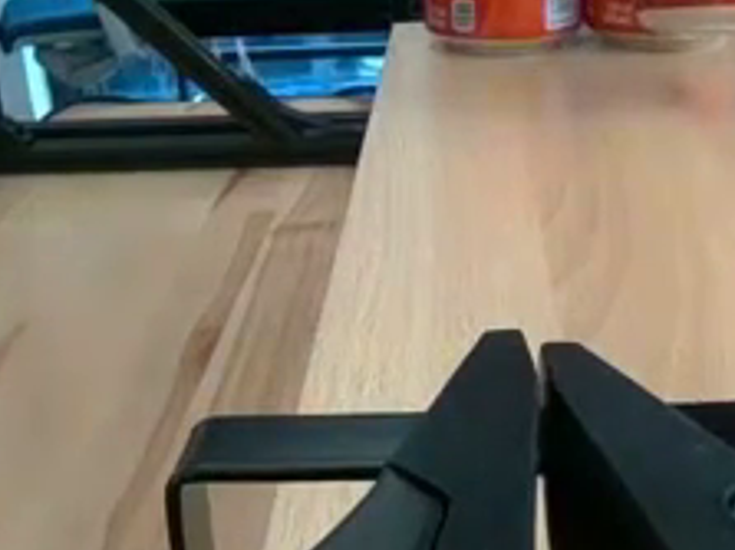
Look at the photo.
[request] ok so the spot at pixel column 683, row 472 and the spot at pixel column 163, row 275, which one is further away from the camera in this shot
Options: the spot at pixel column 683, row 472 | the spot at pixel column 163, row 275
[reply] the spot at pixel column 163, row 275
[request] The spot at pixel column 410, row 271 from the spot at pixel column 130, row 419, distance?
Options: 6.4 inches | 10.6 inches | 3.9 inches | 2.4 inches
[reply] 10.6 inches
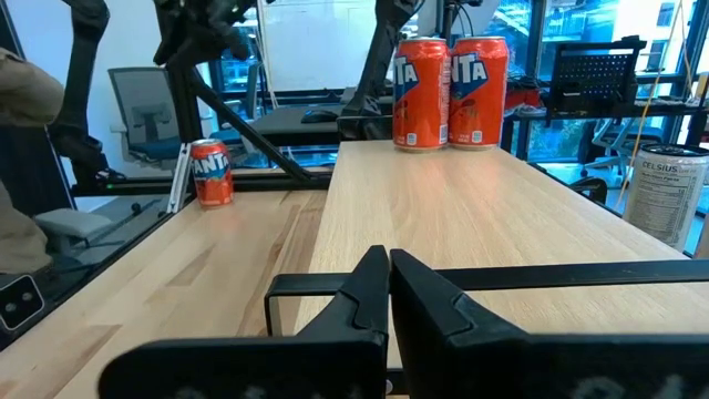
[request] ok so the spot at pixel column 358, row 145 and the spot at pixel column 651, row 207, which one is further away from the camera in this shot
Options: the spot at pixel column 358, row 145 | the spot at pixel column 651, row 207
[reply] the spot at pixel column 358, row 145
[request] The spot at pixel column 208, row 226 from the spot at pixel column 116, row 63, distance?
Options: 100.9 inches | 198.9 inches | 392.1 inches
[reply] 100.9 inches
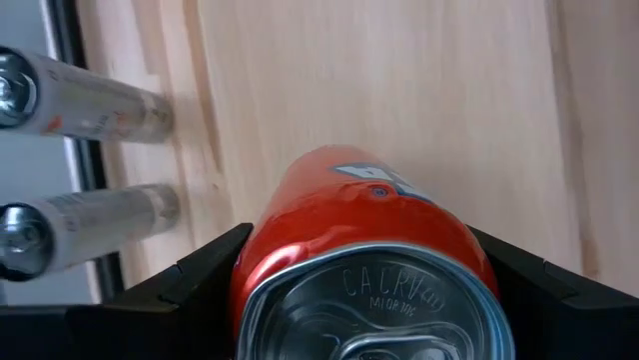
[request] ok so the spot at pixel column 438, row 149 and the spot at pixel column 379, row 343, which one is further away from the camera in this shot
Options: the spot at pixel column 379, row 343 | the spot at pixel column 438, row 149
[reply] the spot at pixel column 438, row 149
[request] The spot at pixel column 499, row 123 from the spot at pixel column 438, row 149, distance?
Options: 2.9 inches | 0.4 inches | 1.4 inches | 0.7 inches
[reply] 1.4 inches
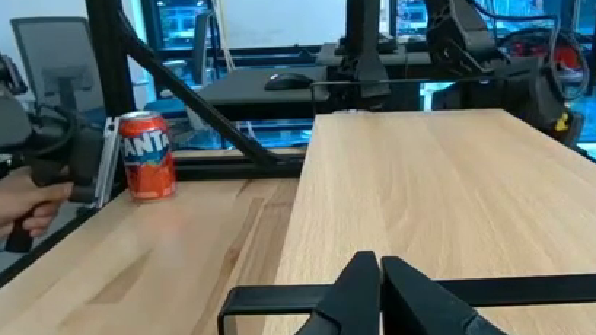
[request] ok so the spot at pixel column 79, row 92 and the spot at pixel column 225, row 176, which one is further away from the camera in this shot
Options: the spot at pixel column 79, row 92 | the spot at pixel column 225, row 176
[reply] the spot at pixel column 79, row 92
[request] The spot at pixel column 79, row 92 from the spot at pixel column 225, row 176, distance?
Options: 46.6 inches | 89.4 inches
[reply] 89.4 inches
